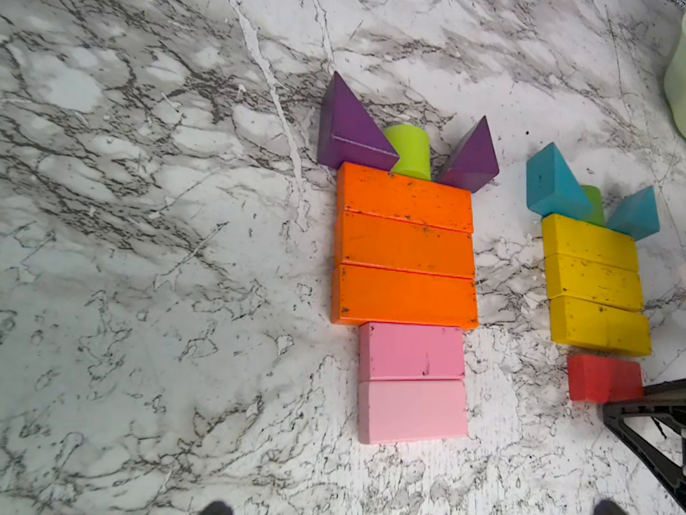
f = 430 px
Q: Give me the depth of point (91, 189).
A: 21.8cm.
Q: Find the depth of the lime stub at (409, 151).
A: 26.6cm.
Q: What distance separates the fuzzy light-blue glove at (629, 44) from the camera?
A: Can't see any fuzzy light-blue glove.
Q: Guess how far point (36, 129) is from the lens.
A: 21.8cm.
